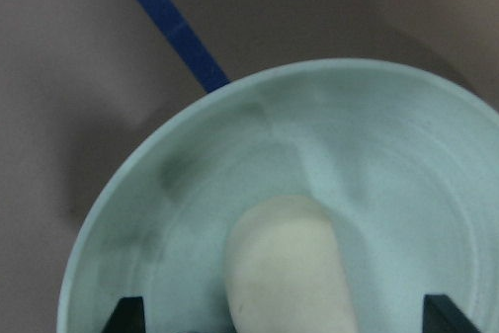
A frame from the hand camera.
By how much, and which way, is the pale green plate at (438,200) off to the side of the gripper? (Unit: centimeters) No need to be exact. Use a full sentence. For the fingers to line up with the pale green plate at (438,200), the hand should shift 7 centimeters right.
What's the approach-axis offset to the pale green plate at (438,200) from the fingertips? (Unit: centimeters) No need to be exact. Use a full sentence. In the gripper's forward direction, the gap from the tips to the pale green plate at (438,200) measures 4 centimeters.
